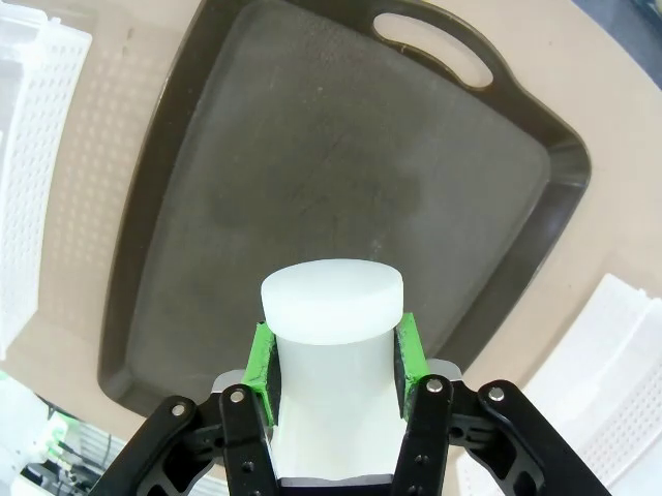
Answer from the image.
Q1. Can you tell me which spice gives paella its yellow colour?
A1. Saffron

Q2. What's the depth of the spot at <74, 466> in this frame? [centimetres]
A2. roughly 56.4 centimeters

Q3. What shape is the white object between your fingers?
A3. It is roughly a cylinder, with a wider round top.

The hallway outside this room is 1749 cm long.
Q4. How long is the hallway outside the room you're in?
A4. 1749 cm

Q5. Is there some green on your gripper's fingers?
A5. Yes, there is.

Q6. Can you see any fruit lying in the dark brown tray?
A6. No, I don't see any fruit in the tray.

Q7. Find the depth of the tray at <310, 176>. [centimetres]
A7. roughly 25.0 centimeters

